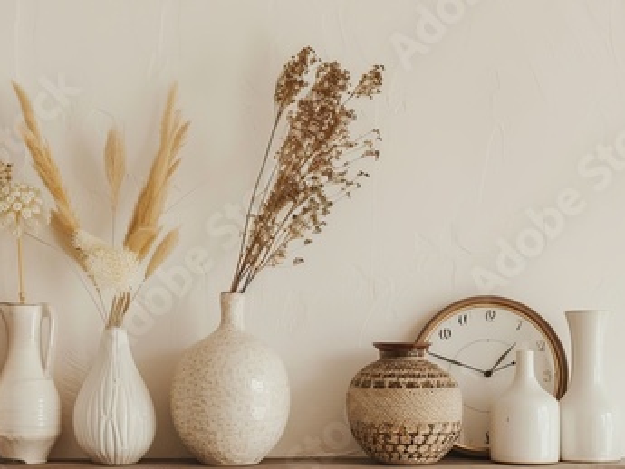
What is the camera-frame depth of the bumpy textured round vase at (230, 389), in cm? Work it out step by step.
Opposite edges: (229, 292), (229, 466)
Actual size across the line of sight ≈ 24.7 cm
Size in pixels = 466 − 292 = 174 px
Focal length ≈ 1020 px
Depth = focal length × actual size ÷ size in pixels = 1020 × 24.7 ÷ 174 = 144.8 cm
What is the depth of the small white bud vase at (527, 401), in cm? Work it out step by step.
Opposite edges: (524, 348), (524, 464)
Actual size across the line of sight ≈ 16.7 cm
Size in pixels = 464 − 348 = 116 px
Depth = focal length × actual size ÷ size in pixels = 1020 × 16.7 ÷ 116 = 146.8 cm
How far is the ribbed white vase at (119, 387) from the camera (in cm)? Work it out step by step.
Opposite edges: (114, 326), (113, 465)
Actual size across the line of sight ≈ 19.8 cm
Size in pixels = √((114 − 113)² + (465 − 326)²) = 139 px
Depth = focal length × actual size ÷ size in pixels = 1020 × 19.8 ÷ 139 = 145.3 cm
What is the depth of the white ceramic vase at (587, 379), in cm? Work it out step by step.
Opposite edges: (587, 309), (590, 462)
Actual size across the line of sight ≈ 22.3 cm
Size in pixels = √((590 − 587)² + (462 − 309)²) = 153 px
Depth = focal length × actual size ÷ size in pixels = 1020 × 22.3 ÷ 153 = 148.7 cm
